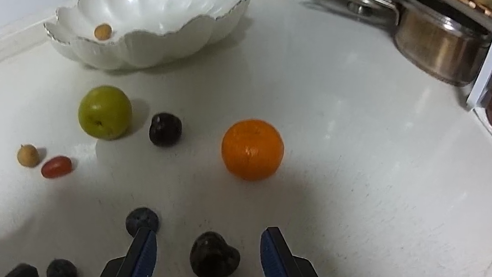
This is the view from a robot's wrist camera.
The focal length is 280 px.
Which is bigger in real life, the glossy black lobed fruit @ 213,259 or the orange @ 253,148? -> orange
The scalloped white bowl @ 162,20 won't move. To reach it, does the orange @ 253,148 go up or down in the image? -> up
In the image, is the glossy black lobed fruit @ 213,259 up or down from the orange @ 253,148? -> down
